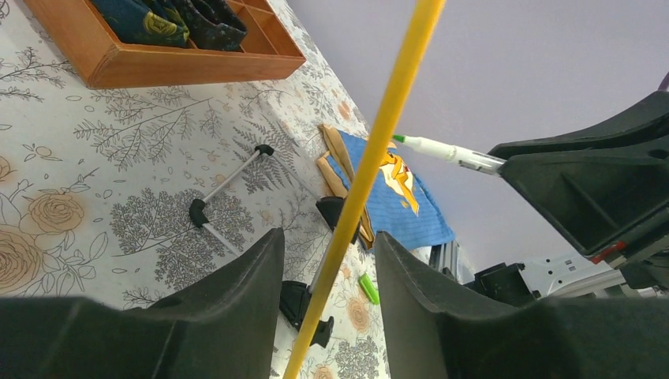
- how far forward must the claw go to be level with the marker at (x=468, y=158)
1. 2.5 centimeters 2. 5.0 centimeters
- 2
- Which way is the marker at (x=468, y=158), left or right of the gripper jaws?
1. left 2. right
- 2
